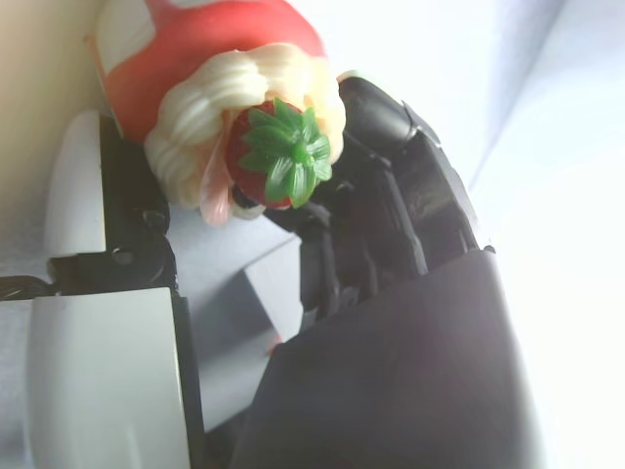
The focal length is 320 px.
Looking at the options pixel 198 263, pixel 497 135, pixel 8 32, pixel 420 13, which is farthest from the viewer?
pixel 497 135

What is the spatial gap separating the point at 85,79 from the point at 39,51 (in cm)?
1.2

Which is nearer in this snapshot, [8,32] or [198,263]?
[8,32]

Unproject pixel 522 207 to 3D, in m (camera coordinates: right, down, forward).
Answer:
(0.207, -0.026, 0.308)

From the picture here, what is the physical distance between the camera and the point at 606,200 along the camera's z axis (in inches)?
9.06

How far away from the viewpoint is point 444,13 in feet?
0.52

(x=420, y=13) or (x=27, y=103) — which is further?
(x=420, y=13)

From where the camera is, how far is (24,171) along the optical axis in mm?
116

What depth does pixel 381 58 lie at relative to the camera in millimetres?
158

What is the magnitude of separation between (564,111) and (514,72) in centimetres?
4.8

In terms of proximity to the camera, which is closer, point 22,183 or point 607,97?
point 22,183

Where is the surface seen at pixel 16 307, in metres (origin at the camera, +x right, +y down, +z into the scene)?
(-0.144, 0.036, 0.162)

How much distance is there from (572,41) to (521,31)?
0.04m

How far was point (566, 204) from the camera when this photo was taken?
0.26 metres

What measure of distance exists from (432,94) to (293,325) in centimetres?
17.1

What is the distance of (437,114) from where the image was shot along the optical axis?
0.712 feet

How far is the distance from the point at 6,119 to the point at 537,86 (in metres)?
0.31

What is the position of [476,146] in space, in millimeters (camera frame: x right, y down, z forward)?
(146, -79, 284)

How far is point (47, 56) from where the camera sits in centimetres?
9.5

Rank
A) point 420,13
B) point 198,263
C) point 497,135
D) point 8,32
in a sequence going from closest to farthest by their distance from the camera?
point 8,32 → point 420,13 → point 198,263 → point 497,135

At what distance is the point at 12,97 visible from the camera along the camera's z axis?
98 millimetres

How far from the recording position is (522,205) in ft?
1.00
